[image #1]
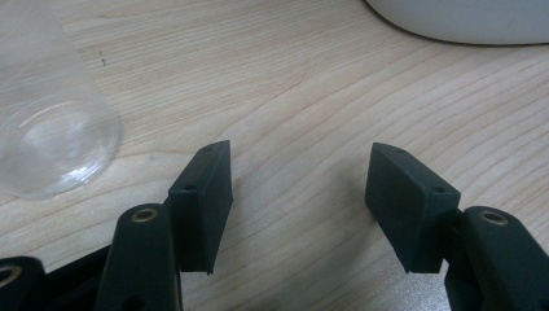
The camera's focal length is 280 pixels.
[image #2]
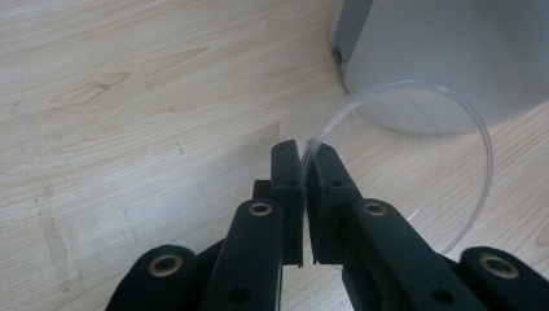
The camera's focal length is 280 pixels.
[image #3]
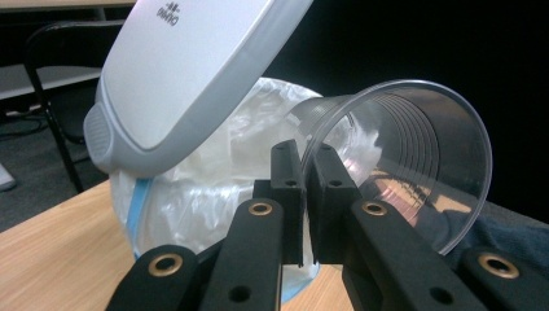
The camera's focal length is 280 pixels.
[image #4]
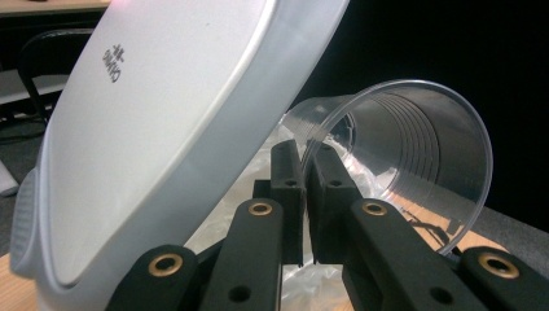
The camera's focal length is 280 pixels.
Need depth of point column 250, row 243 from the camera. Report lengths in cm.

6.1 cm

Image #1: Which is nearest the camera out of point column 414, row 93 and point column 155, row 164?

point column 155, row 164

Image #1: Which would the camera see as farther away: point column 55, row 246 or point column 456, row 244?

point column 55, row 246

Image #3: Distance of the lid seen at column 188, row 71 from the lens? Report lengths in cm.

14.7 cm

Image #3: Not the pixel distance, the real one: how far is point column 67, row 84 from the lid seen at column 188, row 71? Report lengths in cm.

192.1 cm

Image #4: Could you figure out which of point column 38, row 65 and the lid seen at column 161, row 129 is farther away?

point column 38, row 65

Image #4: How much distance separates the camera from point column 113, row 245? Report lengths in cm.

8.4 cm

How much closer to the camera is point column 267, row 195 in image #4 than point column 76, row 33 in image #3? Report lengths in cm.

66.6 cm

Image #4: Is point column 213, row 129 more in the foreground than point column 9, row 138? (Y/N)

Y

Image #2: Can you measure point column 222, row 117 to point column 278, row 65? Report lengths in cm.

7.5 cm

